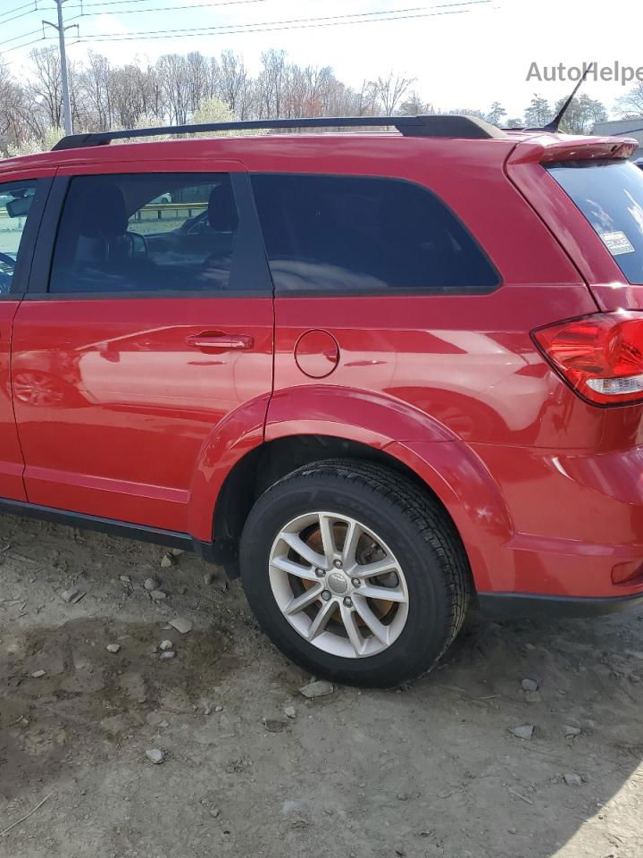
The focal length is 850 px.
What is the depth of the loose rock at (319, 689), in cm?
306.2
